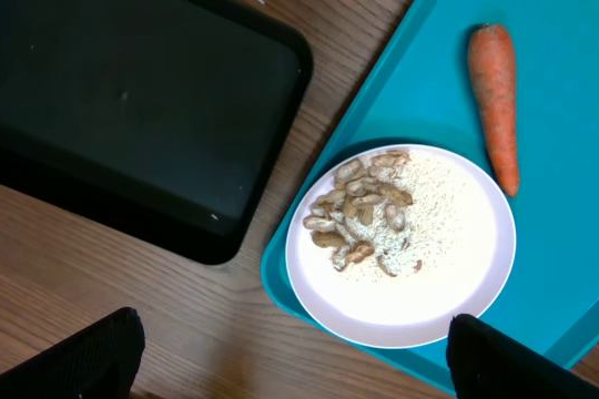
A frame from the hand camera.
- Does the plate at (392, 315) have a width smaller than 10 centimetres? (yes/no)
- No
- Left or right: which way does the plate at (392, 315) travel to reach the carrot in this shot?
- Right
- Judging by the image, which way, down or up, should the plate at (392, 315) go to reach the carrot?
- Up
- With the teal tray at (579, 278) as reference, answer right or left: where is the plate at (392, 315) in the image?
- Left
- With the gripper camera fixed, should the black tray at (34, 134) be shifted right or left to centre it horizontally?
- Right
- To place the teal tray at (579, 278) at the black tray at (34, 134), would a person move it down or up in the picture?
- Up
